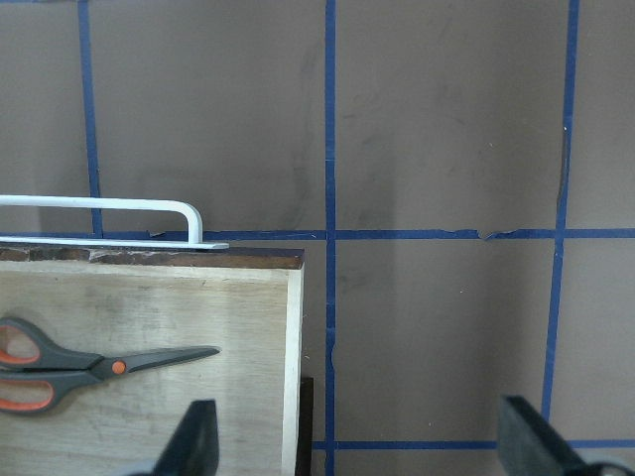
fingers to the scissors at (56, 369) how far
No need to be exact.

Roughly 0.30 m.

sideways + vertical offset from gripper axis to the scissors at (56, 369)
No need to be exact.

Left: 0.22 m, then down: 0.06 m.

